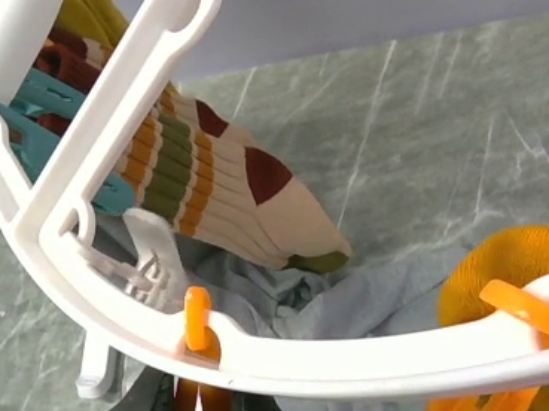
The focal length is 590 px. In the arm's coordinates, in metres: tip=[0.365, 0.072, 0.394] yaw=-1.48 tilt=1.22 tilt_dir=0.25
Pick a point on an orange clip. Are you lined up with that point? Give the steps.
Orange clip: pixel (201, 407)
Spot straight below the gripper: (206, 365)
Offset right in the image ≈ 0.011 m
Offset up in the image ≈ -0.014 m
Image right, in the arm's axes = (cos(yaw), sin(yaw)) = (cos(-1.48), sin(-1.48)) = (0.091, -0.996)
Image up, in the arm's axes = (-sin(yaw), cos(yaw)) = (0.996, 0.091)
Move = offset right × image right + offset up × image up = 0.011 × (0.091, -0.996) + (-0.014) × (0.996, 0.091) = (-0.013, -0.012) m
Goal = tip + move = (0.365, 0.072) + (-0.013, -0.012) = (0.352, 0.060) m
Distance to move = √((-0.013)² + (-0.012)²) = 0.018 m
Lined up (within 0.02 m)? 0.018 < 0.02, so yes
